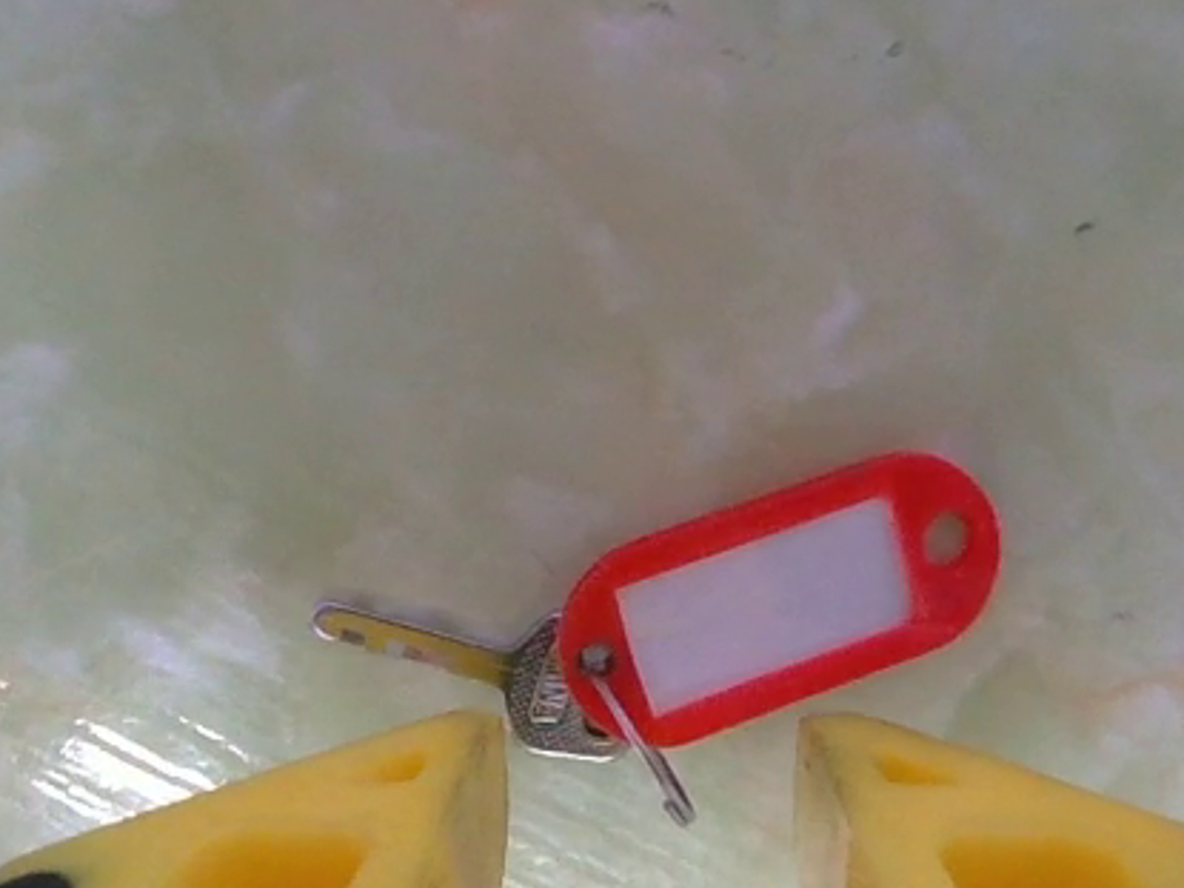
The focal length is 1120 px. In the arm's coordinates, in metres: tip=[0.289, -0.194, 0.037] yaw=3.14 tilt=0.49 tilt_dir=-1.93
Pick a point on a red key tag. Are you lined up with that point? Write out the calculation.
Red key tag: pixel (786, 592)
Spot straight below the gripper: (615, 632)
Offset right in the picture ≈ 0.019 m
Offset up in the picture ≈ 0.003 m
Picture right, in the arm's axes = (cos(yaw), sin(yaw)) = (cos(3.14), sin(3.14)) = (-1.000, 0.002)
Picture up, in the arm's axes = (-sin(yaw), cos(yaw)) = (-0.002, -1.000)
Move = offset right · picture right + offset up · picture up = 0.019 · (-1.000, 0.002) + 0.003 · (-0.002, -1.000) = (-0.019, -0.003) m
Goal = tip + move = (0.289, -0.194) + (-0.019, -0.003) = (0.270, -0.197) m
Distance to move = √((-0.019)² + (-0.003)²) = 0.019 m
Lined up (within 0.02 m)? 0.019 < 0.02, so yes
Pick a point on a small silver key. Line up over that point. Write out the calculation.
Small silver key: pixel (437, 649)
Spot straight below the gripper: (615, 632)
Offset right in the picture ≈ -0.018 m
Offset up in the picture ≈ -0.002 m
Picture right, in the arm's axes = (cos(yaw), sin(yaw)) = (cos(3.14), sin(3.14)) = (-1.000, 0.002)
Picture up, in the arm's axes = (-sin(yaw), cos(yaw)) = (-0.002, -1.000)
Move = offset right · picture right + offset up · picture up = -0.018 · (-1.000, 0.002) + (-0.002) · (-0.002, -1.000) = (0.018, 0.002) m
Goal = tip + move = (0.289, -0.194) + (0.018, 0.002) = (0.307, -0.192) m
Distance to move = √(0.018² + 0.002²) = 0.018 m
Lined up before moving (within 0.02 m)? 0.018 < 0.02, so yes
